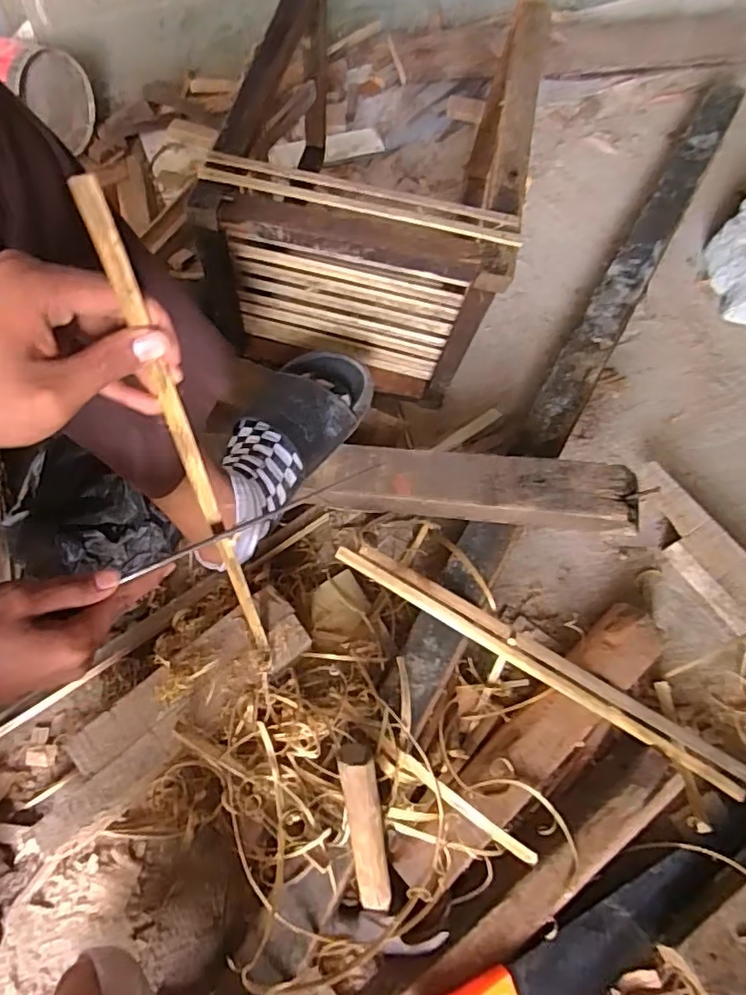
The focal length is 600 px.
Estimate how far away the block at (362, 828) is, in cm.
51.2
